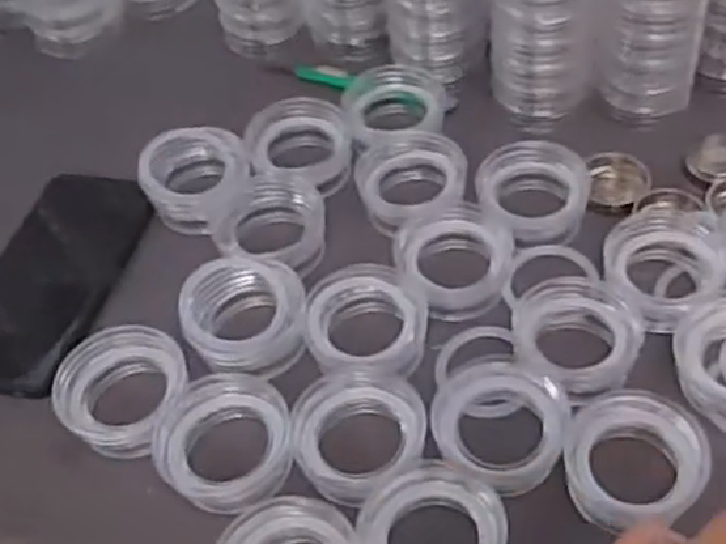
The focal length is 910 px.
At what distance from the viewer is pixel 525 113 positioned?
63.4 centimetres

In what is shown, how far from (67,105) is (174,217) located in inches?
10.72

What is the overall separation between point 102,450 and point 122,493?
0.028 metres

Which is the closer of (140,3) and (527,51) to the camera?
(527,51)

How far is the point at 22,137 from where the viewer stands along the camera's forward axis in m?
0.804

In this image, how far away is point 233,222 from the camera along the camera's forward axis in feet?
1.919

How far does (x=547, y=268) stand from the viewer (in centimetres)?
54.8

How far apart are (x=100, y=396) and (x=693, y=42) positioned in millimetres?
424

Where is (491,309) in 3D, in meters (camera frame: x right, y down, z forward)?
(0.077, 0.022, 0.537)

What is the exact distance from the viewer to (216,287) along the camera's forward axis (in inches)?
21.03

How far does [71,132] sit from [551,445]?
0.542 meters

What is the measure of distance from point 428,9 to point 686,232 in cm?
23.4

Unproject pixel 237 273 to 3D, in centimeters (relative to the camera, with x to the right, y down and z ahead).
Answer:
(-7.1, 0.2, 53.8)

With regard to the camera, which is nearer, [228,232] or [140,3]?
[228,232]

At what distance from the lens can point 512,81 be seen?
0.617m

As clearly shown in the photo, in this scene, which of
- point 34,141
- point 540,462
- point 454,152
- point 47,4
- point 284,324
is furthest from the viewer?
point 34,141

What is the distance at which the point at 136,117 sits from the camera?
83.3 cm

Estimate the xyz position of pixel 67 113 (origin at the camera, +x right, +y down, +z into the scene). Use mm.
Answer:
(-249, -134, 813)

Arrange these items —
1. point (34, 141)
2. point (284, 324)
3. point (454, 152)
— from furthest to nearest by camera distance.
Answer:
point (34, 141), point (454, 152), point (284, 324)

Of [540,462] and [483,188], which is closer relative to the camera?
[540,462]

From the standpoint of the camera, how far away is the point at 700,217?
0.535 meters

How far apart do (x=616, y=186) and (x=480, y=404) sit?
0.191 metres

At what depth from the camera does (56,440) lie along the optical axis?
496 millimetres
